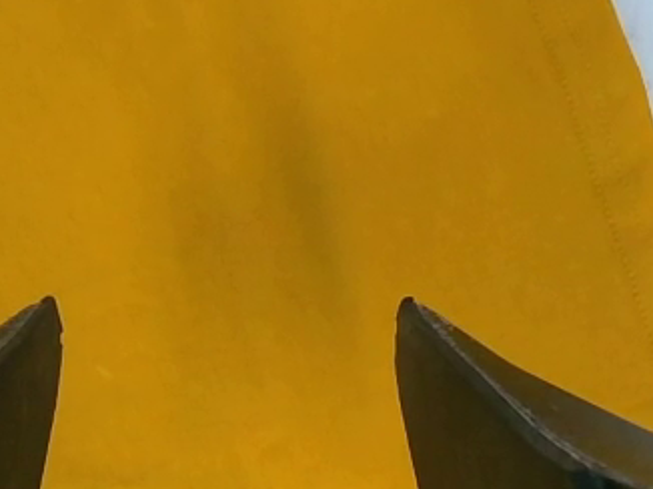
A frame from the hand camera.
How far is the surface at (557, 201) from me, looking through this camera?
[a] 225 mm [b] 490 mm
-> [a]
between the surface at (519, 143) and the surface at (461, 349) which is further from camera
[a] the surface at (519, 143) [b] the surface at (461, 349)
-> [a]
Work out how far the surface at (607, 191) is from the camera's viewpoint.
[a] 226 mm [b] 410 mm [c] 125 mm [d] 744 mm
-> [a]
